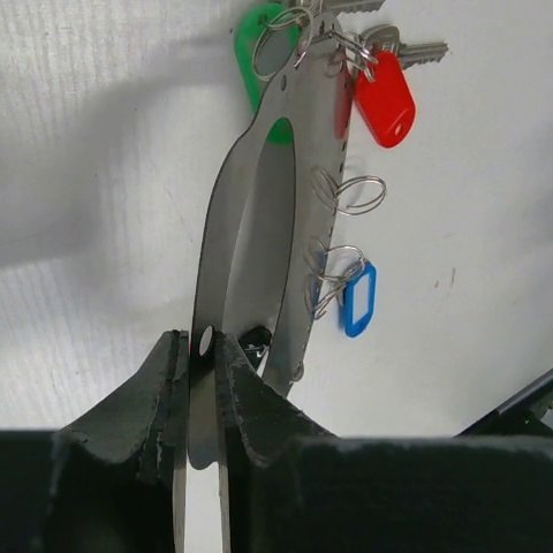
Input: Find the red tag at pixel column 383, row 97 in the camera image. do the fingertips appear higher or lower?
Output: Lower
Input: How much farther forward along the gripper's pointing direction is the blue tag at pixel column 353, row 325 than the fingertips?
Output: Approximately 7.2 centimeters
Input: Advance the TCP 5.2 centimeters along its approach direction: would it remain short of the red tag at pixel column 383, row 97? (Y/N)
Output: Y
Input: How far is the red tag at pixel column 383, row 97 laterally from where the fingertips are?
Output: 6.9 centimeters right
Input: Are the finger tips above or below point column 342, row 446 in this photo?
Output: Above
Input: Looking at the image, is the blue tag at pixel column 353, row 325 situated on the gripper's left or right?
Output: Right
